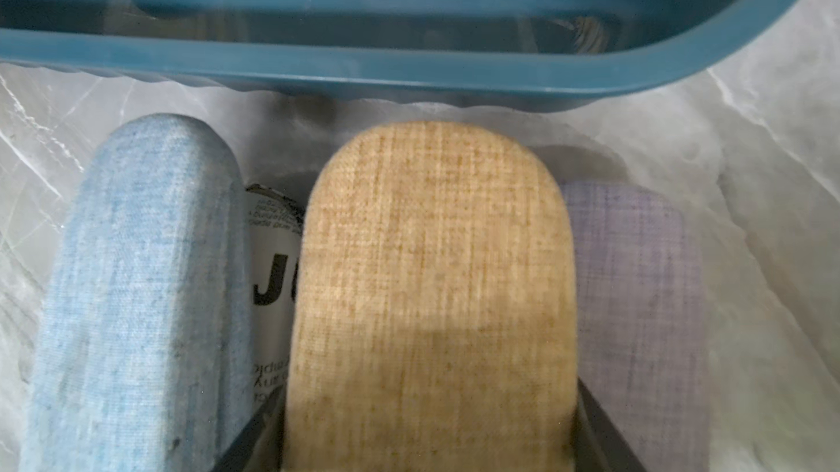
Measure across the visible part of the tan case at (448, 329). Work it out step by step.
Actual size ≈ 5.6 cm
Opposite edges: (294, 325), (576, 333)
Apparent size = √((576 − 294)² + (333 − 325)²) = 282 px
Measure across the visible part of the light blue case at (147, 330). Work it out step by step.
Actual size ≈ 5.2 cm
Opposite edges: (41, 316), (251, 345)
Apparent size = √((251 − 41)² + (345 − 316)²) = 212 px
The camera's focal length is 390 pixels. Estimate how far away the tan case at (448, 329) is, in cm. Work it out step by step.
Distance = focal length × actual size ÷ apparent size = 390 × 5.6 ÷ 282 = 7.7 cm
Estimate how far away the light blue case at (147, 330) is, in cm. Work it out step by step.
Distance = focal length × actual size ÷ apparent size = 390 × 5.2 ÷ 212 = 9.6 cm
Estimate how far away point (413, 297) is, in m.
0.076
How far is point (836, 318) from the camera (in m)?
0.130
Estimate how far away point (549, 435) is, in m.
0.073
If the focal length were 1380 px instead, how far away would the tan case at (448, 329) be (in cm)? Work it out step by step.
Distance = focal length × actual size ÷ apparent size = 1380 × 5.6 ÷ 282 = 27.4 cm
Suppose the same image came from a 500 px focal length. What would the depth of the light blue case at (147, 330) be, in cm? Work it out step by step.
Distance = focal length × actual size ÷ apparent size = 500 × 5.2 ÷ 212 = 12.3 cm
